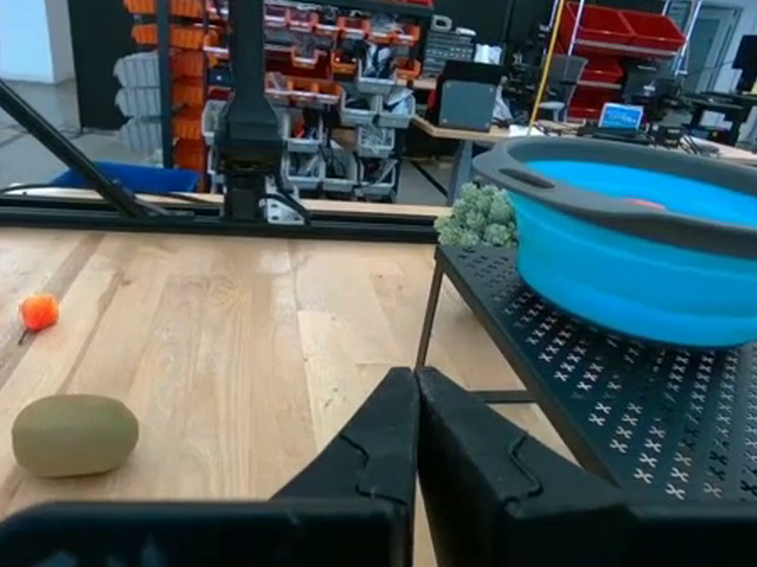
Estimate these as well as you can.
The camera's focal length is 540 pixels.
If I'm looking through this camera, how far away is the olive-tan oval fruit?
I'd say 32.5 centimeters.
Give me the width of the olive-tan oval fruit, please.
Best guess: 4.8 centimeters.
